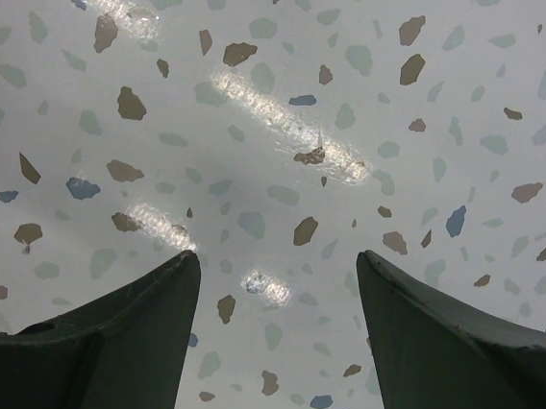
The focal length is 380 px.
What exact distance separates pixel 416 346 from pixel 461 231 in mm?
193

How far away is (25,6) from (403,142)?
0.228 meters

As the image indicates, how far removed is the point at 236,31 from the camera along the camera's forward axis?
21.9cm

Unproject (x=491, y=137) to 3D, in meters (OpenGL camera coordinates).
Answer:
(0.143, 0.044, -0.243)

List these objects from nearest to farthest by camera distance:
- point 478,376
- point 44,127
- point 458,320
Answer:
point 478,376
point 458,320
point 44,127

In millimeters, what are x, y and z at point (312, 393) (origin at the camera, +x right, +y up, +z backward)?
(28, -132, -260)

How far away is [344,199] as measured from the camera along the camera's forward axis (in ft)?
0.789

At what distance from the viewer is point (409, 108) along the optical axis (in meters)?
0.235

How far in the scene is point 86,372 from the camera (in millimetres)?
65

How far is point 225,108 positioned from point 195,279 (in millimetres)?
117

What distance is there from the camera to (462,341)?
0.063 metres

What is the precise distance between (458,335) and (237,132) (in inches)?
7.18

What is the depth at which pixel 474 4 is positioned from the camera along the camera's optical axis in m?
0.229

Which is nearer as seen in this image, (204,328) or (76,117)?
(76,117)

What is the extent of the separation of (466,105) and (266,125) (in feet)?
0.421

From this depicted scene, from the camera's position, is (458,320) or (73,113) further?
(73,113)

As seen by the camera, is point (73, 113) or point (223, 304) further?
point (223, 304)

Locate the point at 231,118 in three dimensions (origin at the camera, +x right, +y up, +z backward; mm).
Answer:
(-25, 51, -226)

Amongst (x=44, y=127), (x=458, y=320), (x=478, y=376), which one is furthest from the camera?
(x=44, y=127)

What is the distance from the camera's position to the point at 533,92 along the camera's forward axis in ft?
0.790

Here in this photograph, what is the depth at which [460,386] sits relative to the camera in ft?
0.210

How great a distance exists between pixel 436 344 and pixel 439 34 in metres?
0.216

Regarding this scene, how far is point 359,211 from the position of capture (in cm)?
24.3
